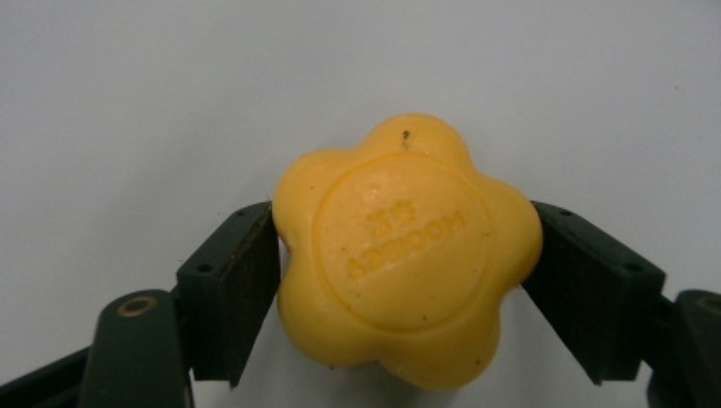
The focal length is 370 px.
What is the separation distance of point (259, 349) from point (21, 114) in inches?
4.68

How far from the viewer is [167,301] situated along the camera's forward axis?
6.5 centimetres

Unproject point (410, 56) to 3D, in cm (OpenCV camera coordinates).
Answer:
(1.7, -5.2, 12.9)

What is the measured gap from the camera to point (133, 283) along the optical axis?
0.375 feet

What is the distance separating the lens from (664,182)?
0.12 m

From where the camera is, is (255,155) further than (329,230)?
Yes

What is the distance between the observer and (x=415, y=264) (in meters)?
0.07

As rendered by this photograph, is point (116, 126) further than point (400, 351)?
Yes

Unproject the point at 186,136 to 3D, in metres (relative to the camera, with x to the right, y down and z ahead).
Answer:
(-0.059, -0.023, 0.125)

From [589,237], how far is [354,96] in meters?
0.08

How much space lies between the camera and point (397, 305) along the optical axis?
74mm

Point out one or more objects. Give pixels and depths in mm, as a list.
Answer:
- yellow flower-shaped soap (405,252): 67 mm

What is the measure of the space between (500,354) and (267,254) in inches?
2.84

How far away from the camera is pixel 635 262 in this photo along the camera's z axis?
0.07 metres

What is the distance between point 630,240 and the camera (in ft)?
0.36

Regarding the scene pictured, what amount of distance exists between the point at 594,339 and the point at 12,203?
0.561ft

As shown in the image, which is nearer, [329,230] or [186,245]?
[329,230]

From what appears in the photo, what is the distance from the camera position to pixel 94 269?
116mm
